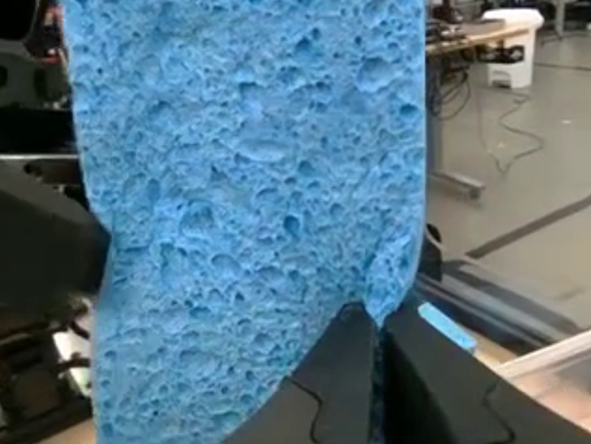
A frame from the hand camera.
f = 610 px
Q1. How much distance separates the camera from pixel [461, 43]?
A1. 105.2 in

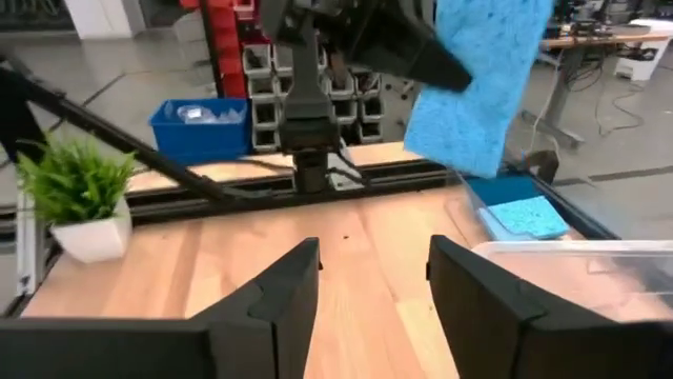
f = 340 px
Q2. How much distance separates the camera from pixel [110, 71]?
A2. 141.1 in

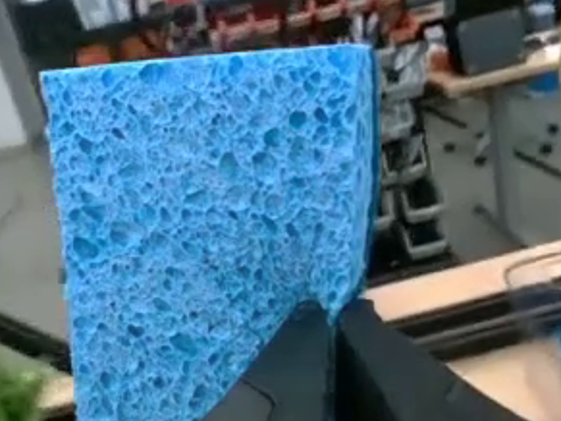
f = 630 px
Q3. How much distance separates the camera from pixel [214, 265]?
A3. 4.2 in

